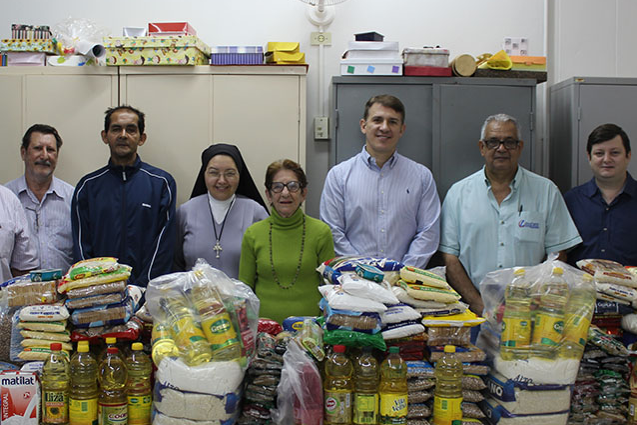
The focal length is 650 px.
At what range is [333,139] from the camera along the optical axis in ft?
13.1

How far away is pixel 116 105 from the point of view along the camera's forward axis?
12.8 feet

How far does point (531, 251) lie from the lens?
11.1 ft

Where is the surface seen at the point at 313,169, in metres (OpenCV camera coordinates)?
(-0.04, -0.29, 4.46)

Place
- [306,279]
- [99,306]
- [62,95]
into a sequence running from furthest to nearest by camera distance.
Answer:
[62,95]
[306,279]
[99,306]

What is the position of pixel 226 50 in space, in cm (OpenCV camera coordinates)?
(-56, -97, 396)

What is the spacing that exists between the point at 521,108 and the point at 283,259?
1.92 m

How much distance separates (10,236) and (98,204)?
45 centimetres

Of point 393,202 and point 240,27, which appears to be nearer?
point 393,202

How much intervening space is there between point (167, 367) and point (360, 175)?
205cm

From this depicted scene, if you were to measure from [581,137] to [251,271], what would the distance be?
2.29 meters

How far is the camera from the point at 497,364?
1.91m

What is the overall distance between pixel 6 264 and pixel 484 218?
7.74 ft

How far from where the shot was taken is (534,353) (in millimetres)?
1870

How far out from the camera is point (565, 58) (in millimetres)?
4650

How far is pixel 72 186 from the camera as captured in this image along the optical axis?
3745mm

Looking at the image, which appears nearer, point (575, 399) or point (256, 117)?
point (575, 399)

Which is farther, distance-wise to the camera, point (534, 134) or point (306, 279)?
point (534, 134)

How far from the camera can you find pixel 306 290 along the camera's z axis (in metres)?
2.99

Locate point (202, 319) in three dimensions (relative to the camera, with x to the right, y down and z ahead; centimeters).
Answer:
(-32, 29, 175)

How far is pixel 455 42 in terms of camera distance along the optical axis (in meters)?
4.57

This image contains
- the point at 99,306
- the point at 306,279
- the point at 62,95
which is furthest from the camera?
the point at 62,95

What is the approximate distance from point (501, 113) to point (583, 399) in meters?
2.16
